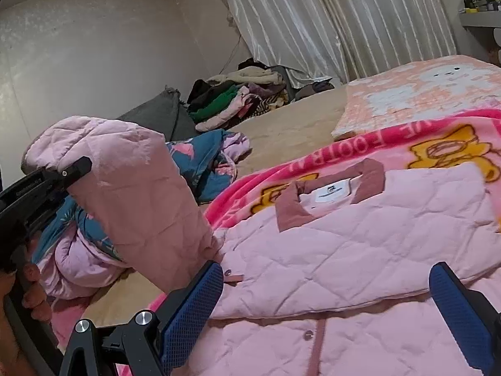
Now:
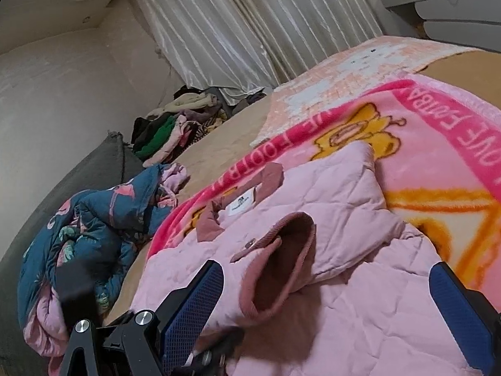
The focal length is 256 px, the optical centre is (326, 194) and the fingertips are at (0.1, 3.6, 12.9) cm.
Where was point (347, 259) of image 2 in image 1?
[472, 273]
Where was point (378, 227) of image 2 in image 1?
[500, 249]
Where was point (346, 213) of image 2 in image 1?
[471, 231]
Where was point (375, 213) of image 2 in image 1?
[497, 235]
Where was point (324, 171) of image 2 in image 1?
[445, 184]
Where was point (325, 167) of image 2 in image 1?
[445, 180]
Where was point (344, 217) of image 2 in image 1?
[470, 234]
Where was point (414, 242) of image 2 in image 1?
out of view
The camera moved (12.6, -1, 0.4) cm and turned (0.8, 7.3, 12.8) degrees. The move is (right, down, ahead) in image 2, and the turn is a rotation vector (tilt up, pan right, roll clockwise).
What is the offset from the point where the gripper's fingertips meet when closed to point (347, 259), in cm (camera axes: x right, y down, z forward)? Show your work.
Same point in image 1: (472, 273)
Lens distortion: too large to triangulate
Depth by eye: about 25.7 cm
Right of the camera: about 2.1 cm
Down from the camera: about 6.8 cm
Offset = (right, down, depth) - fingertips = (2.1, 6.8, 25.7) - (0.1, 3.6, 12.9) = (2.0, 3.2, 12.8) cm
Between the fingers? no
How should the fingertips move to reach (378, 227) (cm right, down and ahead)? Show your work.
Same point in image 1: (500, 249)
Lens distortion: too large to triangulate
Depth by eye: about 26.5 cm
Right of the camera = (x - centre x) * depth / focal length = (378 - 326) * 26.5 / 256 = 5.4 cm
Down from the camera = (y - centre y) * depth / focal length = (227 - 194) * 26.5 / 256 = 3.4 cm
Offset = (right, down, depth) - fingertips = (5.4, 3.4, 26.5) - (0.1, 3.6, 12.9) = (5.3, -0.2, 13.6) cm
Between the fingers? no
